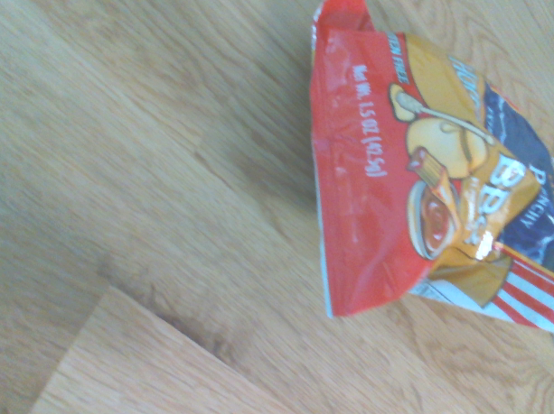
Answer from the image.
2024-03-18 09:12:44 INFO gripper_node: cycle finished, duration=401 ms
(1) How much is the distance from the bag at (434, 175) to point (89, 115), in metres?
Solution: 0.109 metres.
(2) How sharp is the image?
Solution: Somewhat soft and blurry
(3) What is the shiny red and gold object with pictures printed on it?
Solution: A snack bag
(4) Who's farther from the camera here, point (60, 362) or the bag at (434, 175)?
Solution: The bag at (434, 175).
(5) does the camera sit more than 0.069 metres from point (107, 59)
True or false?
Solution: True.
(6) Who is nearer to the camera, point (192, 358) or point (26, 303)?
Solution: Point (26, 303).
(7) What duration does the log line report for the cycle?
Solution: The log line reports a duration of 401 ms.
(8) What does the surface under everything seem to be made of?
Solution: It seems to be made of wood or a wood-look material.
